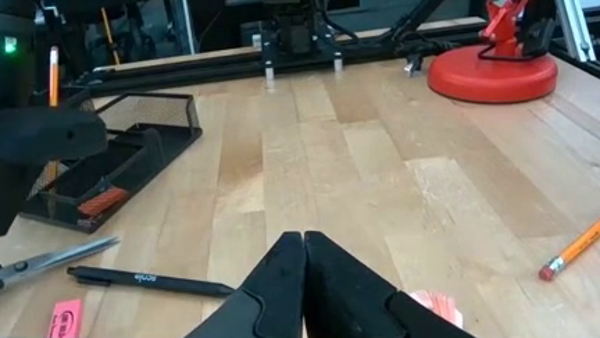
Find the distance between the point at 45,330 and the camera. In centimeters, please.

29.9 centimeters

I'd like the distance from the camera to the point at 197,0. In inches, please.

37.6 inches

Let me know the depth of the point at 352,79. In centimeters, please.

66.3 centimeters

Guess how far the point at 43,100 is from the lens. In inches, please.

12.1 inches

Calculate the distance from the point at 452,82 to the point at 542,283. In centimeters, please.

31.6 centimeters

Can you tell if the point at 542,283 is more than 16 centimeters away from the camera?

yes

